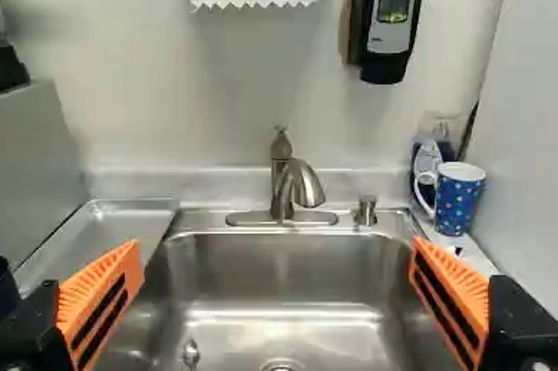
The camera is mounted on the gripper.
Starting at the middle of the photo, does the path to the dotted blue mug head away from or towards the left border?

away from

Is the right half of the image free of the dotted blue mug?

no

